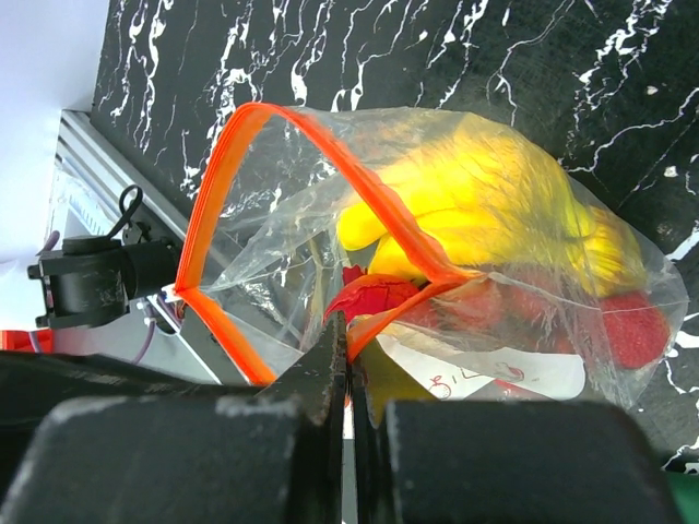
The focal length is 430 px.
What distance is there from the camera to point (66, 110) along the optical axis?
2.025ft

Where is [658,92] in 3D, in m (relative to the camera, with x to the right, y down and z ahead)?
(0.176, -0.101, 0.245)

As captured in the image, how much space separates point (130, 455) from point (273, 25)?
1.405 ft

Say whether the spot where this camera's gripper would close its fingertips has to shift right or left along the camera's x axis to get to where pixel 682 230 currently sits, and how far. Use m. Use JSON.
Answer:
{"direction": "right", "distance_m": 0.196}

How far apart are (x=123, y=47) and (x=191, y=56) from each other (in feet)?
0.427

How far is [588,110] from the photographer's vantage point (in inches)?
10.45

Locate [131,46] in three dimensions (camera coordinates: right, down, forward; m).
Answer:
(-0.265, -0.262, 0.503)

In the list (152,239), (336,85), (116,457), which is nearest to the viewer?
(116,457)

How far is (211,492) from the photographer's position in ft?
0.099

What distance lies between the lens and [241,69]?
1.364 ft

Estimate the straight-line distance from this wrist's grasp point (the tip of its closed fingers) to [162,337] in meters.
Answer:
0.497

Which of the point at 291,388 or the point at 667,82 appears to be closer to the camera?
the point at 291,388

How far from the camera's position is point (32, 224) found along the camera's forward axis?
688 millimetres

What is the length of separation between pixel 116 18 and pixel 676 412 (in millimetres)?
674

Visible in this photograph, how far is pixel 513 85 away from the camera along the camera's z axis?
11.27 inches

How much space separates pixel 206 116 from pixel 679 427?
0.484 m

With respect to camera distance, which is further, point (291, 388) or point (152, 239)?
point (152, 239)

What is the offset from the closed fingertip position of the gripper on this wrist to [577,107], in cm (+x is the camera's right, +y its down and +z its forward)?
(14.3, -12.0, 11.9)

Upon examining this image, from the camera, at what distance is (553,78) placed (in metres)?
0.273

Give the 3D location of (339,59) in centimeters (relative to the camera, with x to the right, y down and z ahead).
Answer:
(-1.2, -17.3, 35.5)

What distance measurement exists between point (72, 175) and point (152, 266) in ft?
0.937

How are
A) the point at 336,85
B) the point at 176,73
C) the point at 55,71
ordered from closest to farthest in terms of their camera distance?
the point at 336,85, the point at 176,73, the point at 55,71

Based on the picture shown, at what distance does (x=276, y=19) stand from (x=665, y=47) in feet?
0.989

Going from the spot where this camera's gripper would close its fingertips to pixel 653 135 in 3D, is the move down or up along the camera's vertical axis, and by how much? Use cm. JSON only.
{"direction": "up", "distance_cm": 9.7}

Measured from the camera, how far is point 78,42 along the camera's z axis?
0.568 m

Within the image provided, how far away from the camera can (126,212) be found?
0.532 meters

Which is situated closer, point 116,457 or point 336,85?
point 116,457
